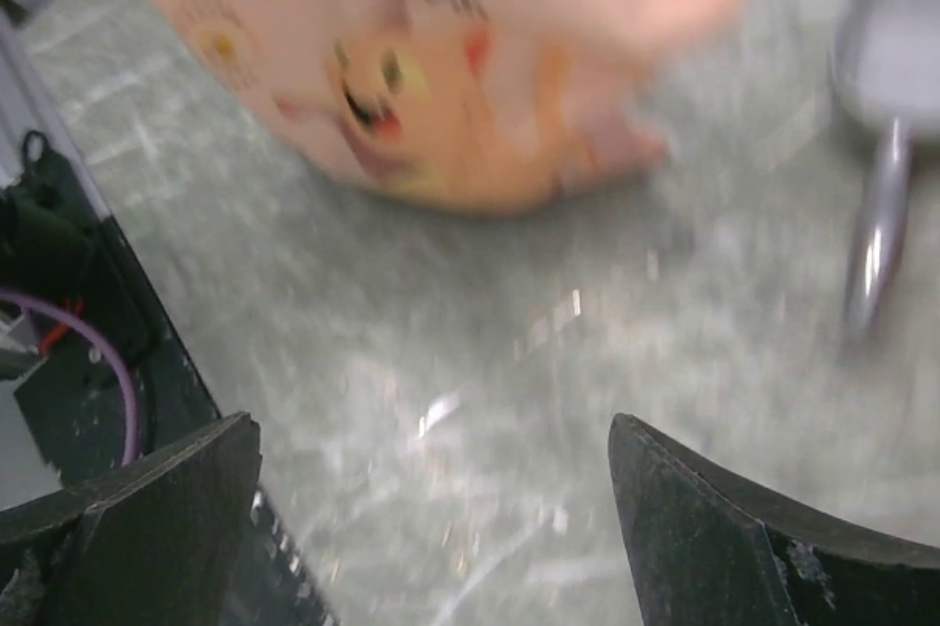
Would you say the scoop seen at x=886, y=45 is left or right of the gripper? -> It's right for the scoop seen at x=886, y=45.
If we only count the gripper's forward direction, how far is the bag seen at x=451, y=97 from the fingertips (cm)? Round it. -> I'd say 15 centimeters.
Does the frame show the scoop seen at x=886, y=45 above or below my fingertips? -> In the frame, the scoop seen at x=886, y=45 is above the fingertips.
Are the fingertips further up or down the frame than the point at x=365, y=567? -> The fingertips are further up in the frame.
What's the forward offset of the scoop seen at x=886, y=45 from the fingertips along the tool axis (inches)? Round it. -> 10 inches ahead.
